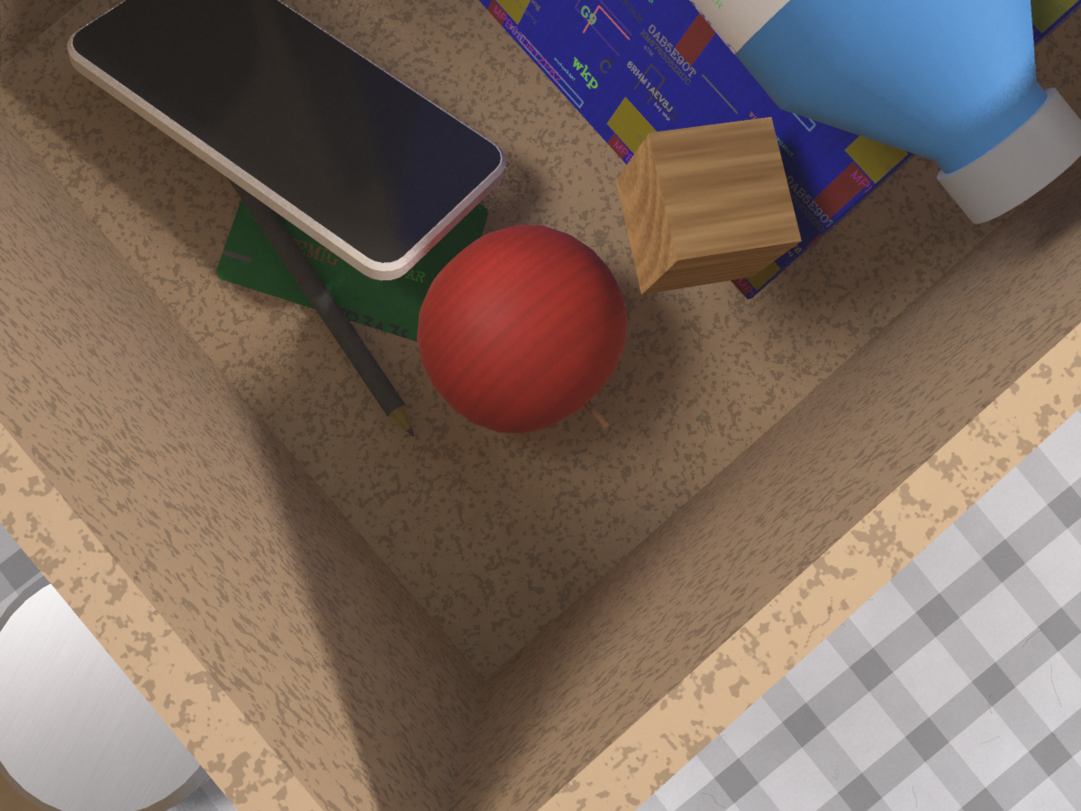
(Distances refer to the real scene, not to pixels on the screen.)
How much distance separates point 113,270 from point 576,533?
0.579 ft

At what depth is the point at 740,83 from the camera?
316 mm

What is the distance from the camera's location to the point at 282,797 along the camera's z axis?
0.163 meters

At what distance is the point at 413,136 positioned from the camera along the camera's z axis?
1.203 feet

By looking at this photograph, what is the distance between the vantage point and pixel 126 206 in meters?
0.392

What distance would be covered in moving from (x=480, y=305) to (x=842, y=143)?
11.2 cm

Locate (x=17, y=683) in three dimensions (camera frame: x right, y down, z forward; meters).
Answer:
(-0.166, 0.088, 0.346)

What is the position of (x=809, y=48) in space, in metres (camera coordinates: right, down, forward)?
(0.055, -0.073, 0.223)

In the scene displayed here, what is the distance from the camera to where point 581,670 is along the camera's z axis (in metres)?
0.242

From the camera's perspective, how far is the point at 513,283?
12.68 inches

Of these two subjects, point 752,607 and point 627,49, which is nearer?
point 752,607

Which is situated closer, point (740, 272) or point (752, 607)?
point (752, 607)

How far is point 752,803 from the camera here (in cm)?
37.7

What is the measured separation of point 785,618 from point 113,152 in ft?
1.056

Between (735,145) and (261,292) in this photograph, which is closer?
(735,145)

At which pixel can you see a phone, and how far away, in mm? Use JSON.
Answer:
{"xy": [295, 123], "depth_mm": 361}

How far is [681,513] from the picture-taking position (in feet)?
1.196

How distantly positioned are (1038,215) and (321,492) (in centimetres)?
24.6
